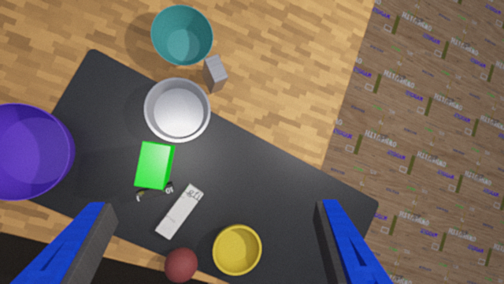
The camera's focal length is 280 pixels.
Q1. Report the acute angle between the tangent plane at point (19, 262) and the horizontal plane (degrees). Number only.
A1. 90

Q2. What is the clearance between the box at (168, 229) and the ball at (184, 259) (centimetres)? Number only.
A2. 1.8

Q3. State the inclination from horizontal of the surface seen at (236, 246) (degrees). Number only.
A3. 0

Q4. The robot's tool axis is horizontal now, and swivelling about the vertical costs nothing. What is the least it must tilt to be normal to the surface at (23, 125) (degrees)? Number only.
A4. 89

